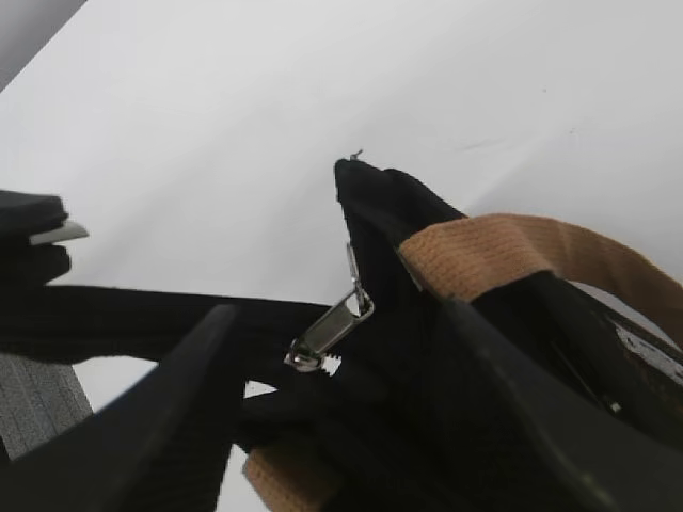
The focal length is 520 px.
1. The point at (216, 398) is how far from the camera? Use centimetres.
About 9.8 centimetres.
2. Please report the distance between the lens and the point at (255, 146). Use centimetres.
About 42.6 centimetres.
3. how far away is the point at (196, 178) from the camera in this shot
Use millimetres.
About 443 millimetres.
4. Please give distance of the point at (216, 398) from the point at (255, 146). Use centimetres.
About 34.7 centimetres.
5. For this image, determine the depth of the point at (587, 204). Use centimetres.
About 31.3 centimetres.
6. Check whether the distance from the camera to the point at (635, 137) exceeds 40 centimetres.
No.
